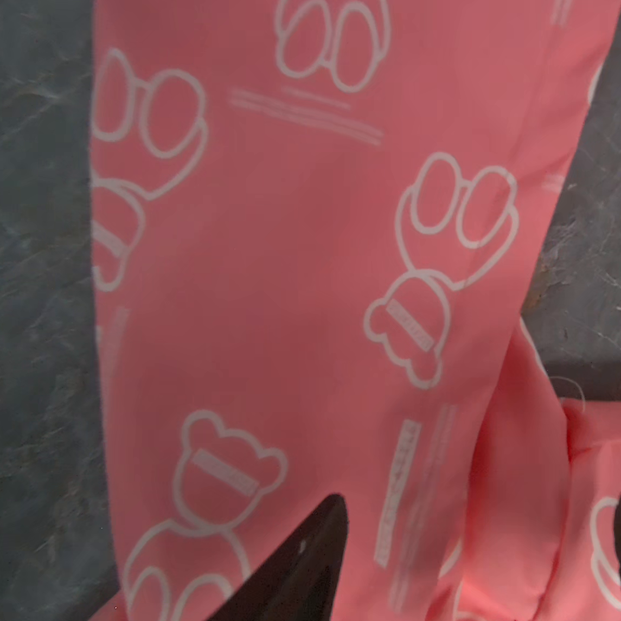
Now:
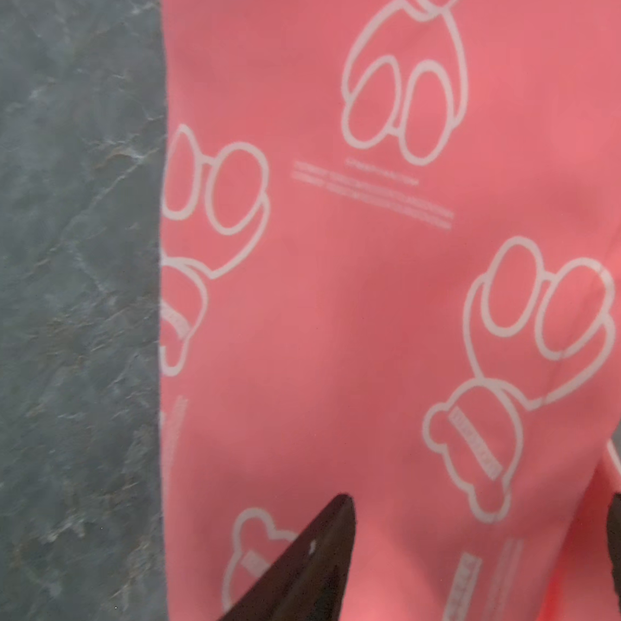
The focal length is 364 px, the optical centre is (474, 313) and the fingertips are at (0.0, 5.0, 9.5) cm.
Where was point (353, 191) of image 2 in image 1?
[290, 114]
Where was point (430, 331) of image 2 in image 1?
[367, 240]
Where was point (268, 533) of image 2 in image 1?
[218, 432]
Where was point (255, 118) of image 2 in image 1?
[189, 49]
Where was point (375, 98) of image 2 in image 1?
[307, 34]
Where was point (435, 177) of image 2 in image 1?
[365, 102]
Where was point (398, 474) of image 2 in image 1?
[342, 361]
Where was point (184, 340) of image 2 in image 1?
[121, 258]
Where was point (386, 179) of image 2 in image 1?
[321, 104]
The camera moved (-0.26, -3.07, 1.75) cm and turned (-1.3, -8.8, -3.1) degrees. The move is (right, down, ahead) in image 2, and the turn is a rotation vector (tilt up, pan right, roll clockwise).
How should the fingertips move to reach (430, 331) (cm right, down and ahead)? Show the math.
In image 1: (367, 240)
Lens distortion: small
With the camera's turn undone = (367, 240) rotated by (1.3, 8.8, 3.1) degrees = (429, 230)
Shift in y = 230 - 331 = -101 px
Pixels from centre = 230 - 313 = -83 px
Depth = (focal length * move down - pixels from centre * move ahead) / shift = (364 * (-3.07) - (-83) * 1.75) / (-101) = (-1117.48 - (-145.25)) / (-101) = -972.23 / (-101) = 9.6 cm
Right of the camera = (x - centre x) * depth / focal length = (430 - 474) * 9.6 / 364 = -1.2 cm
Down from the camera = (y - centre y) * depth / focal length = (331 - 313) * 9.6 / 364 = 0.5 cm
Offset = (right, down, depth) - fingertips = (-1.2, 0.5, 9.6) - (0.0, 5.0, 9.5) = (-1.2, -4.5, 0.1) cm
Between the fingers? no
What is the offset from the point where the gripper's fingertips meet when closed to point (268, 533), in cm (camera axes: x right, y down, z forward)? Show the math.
In image 1: (218, 432)
Lens distortion: small
With the camera's turn undone = (218, 432) rotated by (1.3, 8.8, 3.1) degrees = (290, 402)
Shift in y = 402 - 533 = -131 px
Pixels from centre = 402 - 313 = 89 px
Depth = (focal length * move down - pixels from centre * move ahead) / shift = (364 * (-3.07) - 89 * 1.75) / (-131) = (-1117.48 - 155.75) / (-131) = -1273.23 / (-131) = 9.7 cm
Right of the camera ~ -5.6 cm
Down from the camera ~ 5.6 cm
Offset = (right, down, depth) - fingertips = (-5.6, 5.6, 9.7) - (0.0, 5.0, 9.5) = (-5.6, 0.6, 0.2) cm
Between the fingers? no
